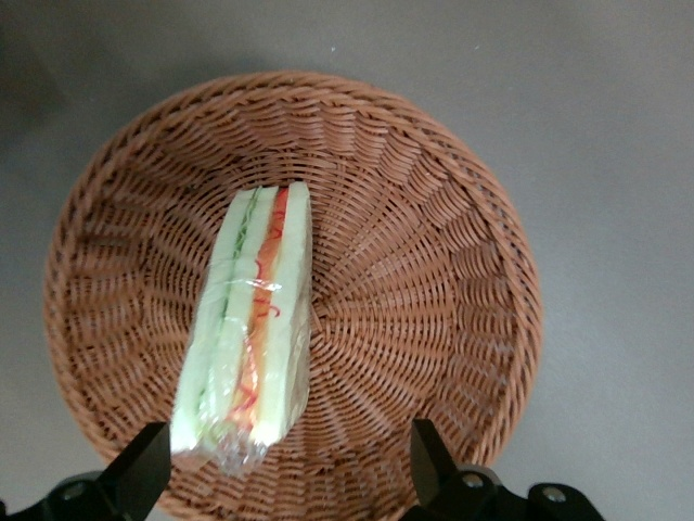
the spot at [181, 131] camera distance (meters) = 0.233
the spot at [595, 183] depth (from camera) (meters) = 0.277
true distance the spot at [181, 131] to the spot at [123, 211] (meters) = 0.065
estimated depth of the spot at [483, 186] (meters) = 0.228
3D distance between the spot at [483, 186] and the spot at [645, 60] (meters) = 0.147
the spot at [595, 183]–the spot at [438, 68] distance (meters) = 0.129
